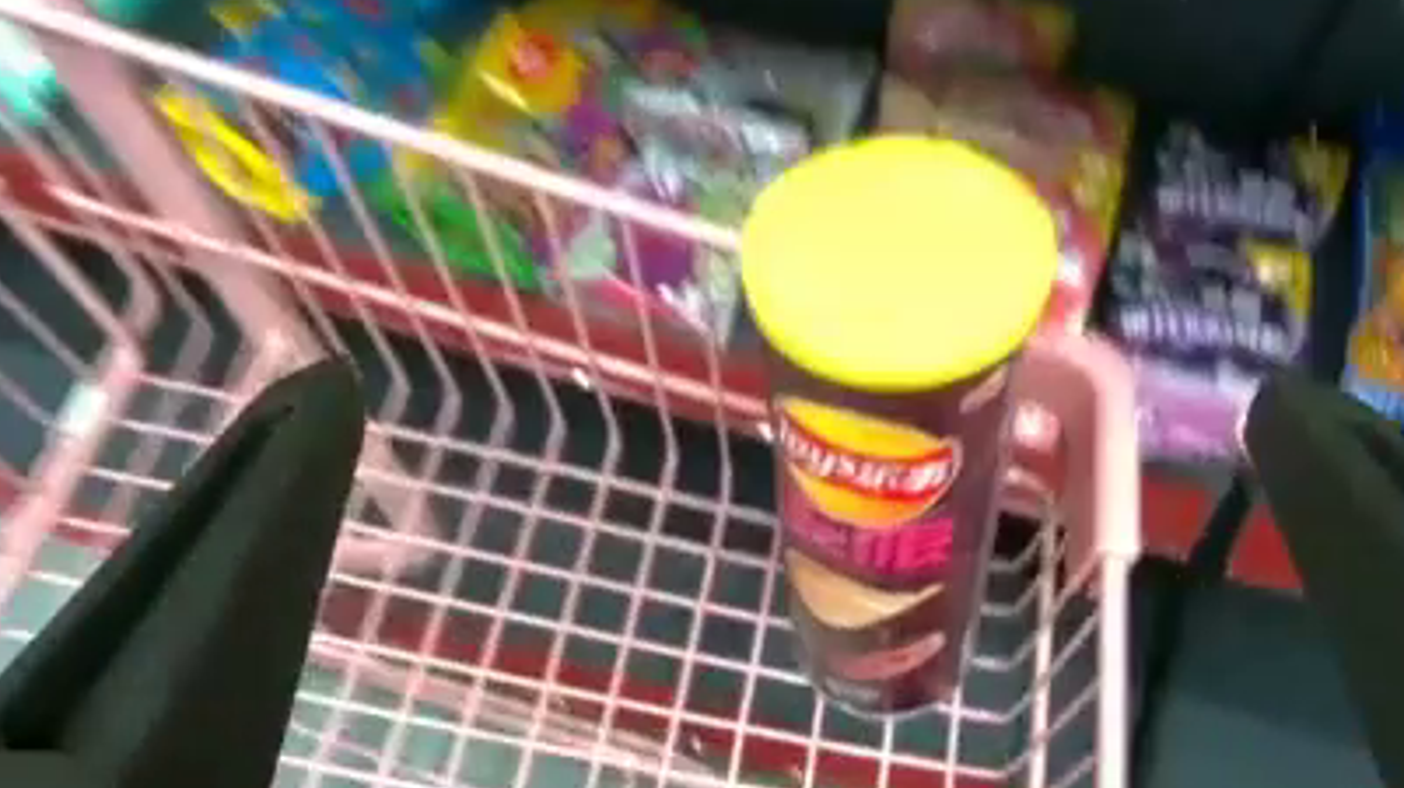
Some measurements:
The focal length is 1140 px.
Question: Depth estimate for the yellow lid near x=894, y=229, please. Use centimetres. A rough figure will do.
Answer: Roughly 28 cm.

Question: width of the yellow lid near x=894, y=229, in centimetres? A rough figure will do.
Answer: Roughly 7 cm.

